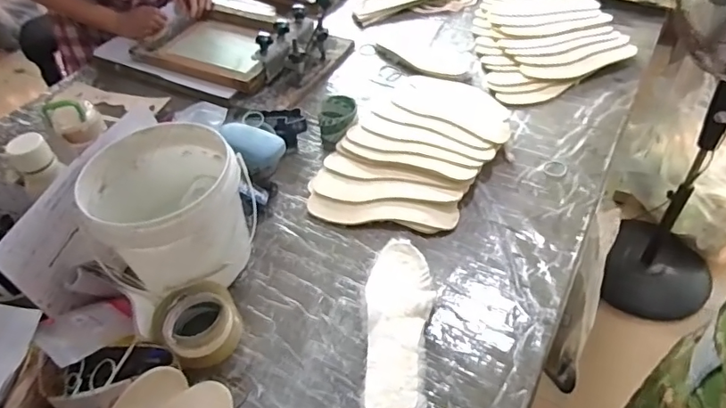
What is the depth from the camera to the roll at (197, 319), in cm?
70.1
